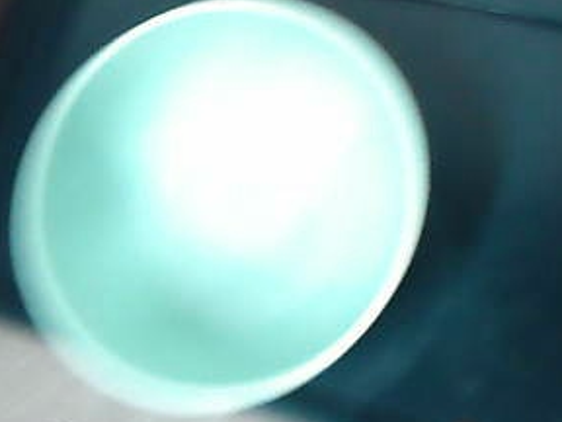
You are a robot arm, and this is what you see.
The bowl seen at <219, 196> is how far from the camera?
31.5 centimeters

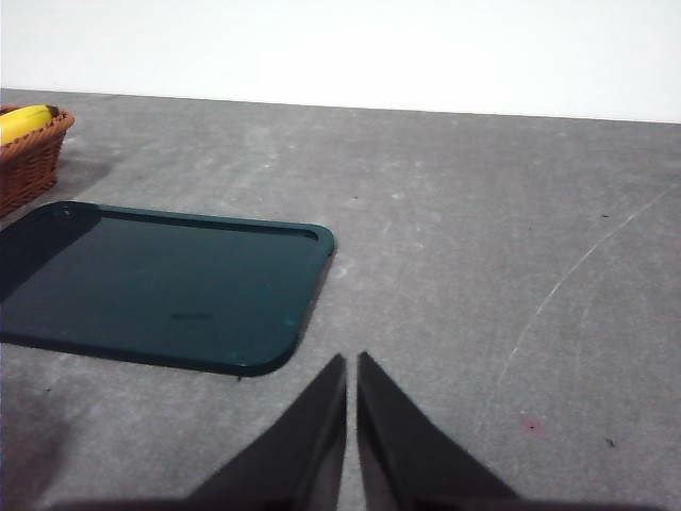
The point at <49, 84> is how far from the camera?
77.7 centimeters

